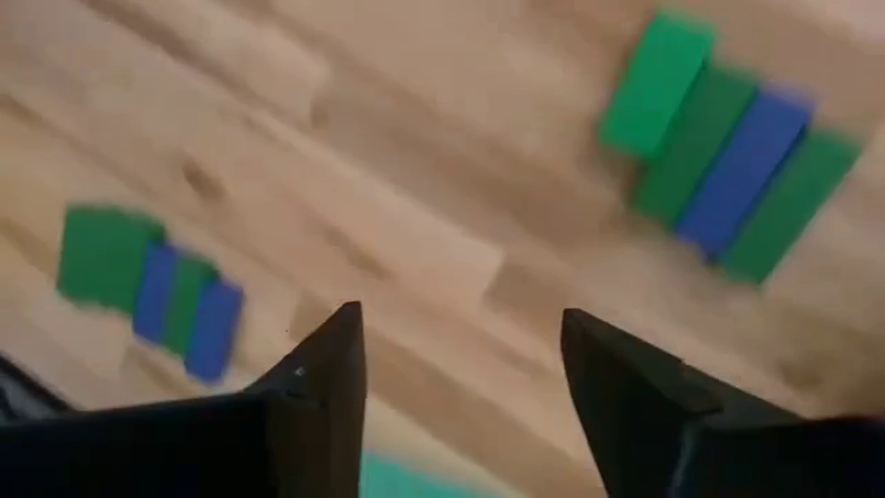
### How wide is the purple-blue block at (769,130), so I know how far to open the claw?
Approximately 2.5 centimeters.

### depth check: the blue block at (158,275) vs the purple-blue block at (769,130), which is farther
The blue block lies farther out.

